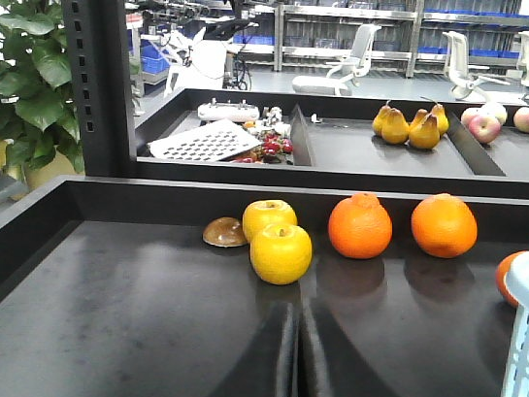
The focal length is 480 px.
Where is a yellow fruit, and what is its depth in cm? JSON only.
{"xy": [281, 249], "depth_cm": 61.9}
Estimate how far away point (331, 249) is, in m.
0.75
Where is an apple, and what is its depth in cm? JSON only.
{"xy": [527, 116], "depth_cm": 143.6}
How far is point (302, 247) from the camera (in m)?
0.63
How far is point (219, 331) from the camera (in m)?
0.55
